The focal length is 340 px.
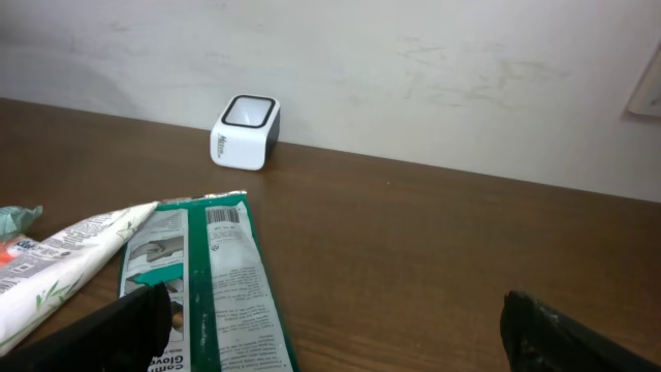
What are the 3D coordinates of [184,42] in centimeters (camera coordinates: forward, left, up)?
(61.3, 26.4, 26.2)

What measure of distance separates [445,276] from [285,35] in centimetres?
45.5

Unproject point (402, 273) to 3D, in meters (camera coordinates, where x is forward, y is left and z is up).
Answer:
(0.362, -0.081, -0.095)

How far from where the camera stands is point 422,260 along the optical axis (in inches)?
15.06

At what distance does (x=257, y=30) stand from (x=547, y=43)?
1.496ft

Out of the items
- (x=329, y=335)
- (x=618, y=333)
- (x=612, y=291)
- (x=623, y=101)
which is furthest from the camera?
(x=623, y=101)

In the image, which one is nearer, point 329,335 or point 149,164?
point 329,335

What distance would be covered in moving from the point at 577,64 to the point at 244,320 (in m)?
0.568

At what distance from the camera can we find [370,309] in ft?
1.033

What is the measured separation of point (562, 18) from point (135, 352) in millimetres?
608

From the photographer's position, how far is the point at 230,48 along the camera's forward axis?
0.599 metres

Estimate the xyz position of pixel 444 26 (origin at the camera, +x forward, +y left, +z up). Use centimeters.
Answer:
(50.6, -17.8, 24.1)

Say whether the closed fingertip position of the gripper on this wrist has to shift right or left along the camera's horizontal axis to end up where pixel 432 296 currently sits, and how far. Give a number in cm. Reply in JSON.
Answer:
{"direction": "right", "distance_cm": 10.6}

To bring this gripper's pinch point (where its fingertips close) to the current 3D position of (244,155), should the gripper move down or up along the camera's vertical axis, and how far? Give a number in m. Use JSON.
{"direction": "up", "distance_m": 0.081}

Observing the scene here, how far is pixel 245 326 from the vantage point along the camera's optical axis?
27.2cm

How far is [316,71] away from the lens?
0.586 m

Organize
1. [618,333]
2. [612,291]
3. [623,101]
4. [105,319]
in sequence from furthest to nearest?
1. [623,101]
2. [612,291]
3. [618,333]
4. [105,319]

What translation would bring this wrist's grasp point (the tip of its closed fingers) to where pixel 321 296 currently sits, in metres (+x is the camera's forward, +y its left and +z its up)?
(0.229, 0.005, -0.072)

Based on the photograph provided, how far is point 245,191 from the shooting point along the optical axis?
45.2cm

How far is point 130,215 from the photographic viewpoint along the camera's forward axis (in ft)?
1.157

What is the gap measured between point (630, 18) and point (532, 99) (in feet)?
0.479

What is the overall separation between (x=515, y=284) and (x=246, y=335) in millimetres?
287

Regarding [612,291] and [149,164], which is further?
[149,164]

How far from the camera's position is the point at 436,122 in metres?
0.580

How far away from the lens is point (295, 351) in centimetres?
27.0

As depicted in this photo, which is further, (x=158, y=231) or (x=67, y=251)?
(x=158, y=231)

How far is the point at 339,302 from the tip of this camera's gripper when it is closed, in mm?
237
